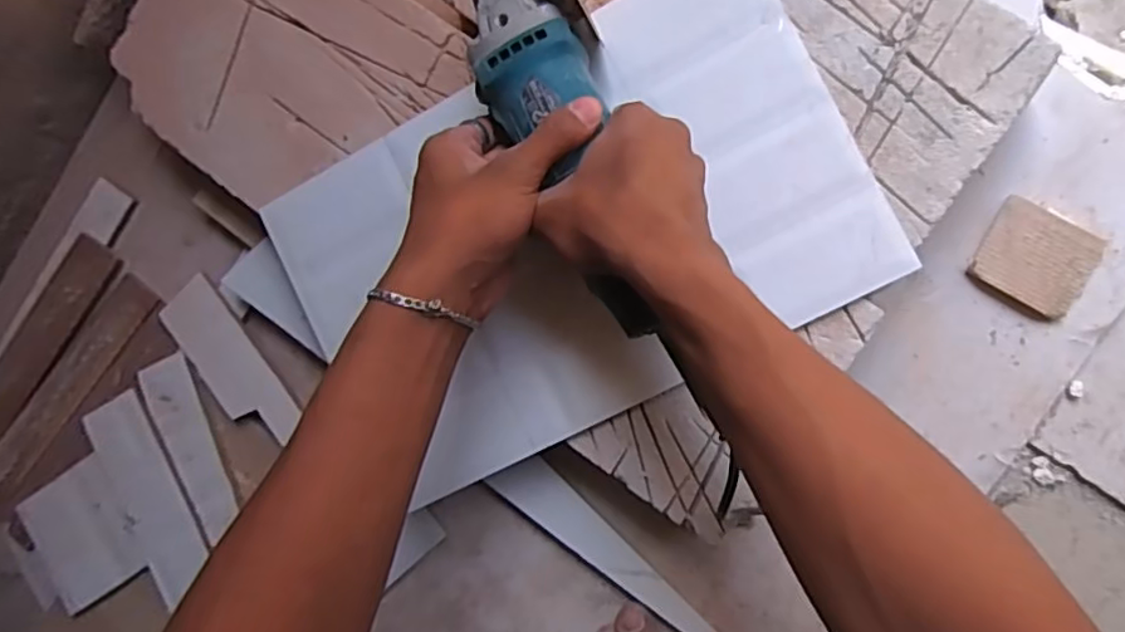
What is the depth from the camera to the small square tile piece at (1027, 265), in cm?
50.5
